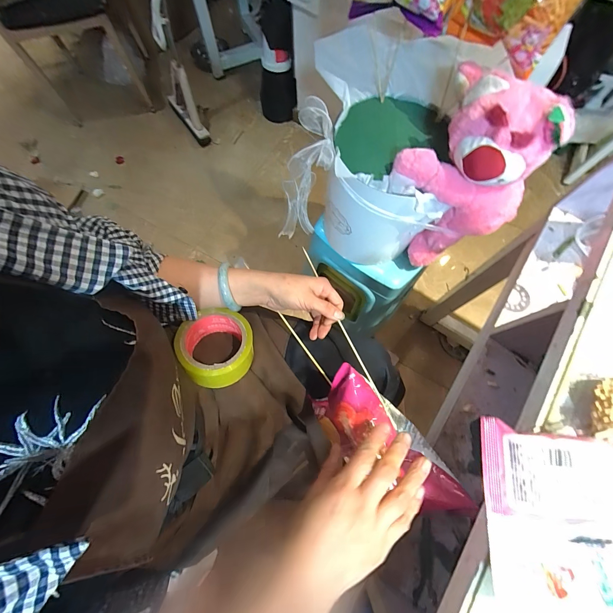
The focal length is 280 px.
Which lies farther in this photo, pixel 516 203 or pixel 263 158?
pixel 263 158

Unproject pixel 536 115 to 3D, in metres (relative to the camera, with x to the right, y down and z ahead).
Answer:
(0.278, -0.231, 0.343)

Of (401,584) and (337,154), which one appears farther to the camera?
(337,154)

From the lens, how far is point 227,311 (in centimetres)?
41.1

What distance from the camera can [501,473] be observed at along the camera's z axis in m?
0.225

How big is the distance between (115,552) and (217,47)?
1.923 metres

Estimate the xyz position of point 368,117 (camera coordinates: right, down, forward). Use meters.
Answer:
(0.115, -0.351, 0.527)

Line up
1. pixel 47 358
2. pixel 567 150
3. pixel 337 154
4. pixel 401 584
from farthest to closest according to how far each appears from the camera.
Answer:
pixel 567 150 > pixel 337 154 > pixel 401 584 > pixel 47 358

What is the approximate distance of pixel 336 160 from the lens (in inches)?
18.24

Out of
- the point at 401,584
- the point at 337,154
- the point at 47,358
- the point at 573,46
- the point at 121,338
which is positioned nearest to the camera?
the point at 47,358

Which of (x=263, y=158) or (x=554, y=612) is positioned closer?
(x=554, y=612)

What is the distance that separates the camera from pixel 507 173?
38.0 cm

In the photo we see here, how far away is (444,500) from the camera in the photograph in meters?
0.288

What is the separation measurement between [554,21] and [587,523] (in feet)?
1.702

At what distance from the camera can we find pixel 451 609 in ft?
0.734

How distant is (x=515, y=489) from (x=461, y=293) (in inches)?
27.00

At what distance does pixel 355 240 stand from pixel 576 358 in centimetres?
40.6

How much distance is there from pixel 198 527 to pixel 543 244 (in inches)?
27.35

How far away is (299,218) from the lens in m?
0.644

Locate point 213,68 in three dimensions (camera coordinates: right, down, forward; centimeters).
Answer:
(-48.6, -124.3, 148.5)

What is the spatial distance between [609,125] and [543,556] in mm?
1743

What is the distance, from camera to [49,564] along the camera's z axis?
153mm

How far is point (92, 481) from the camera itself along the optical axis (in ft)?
0.634
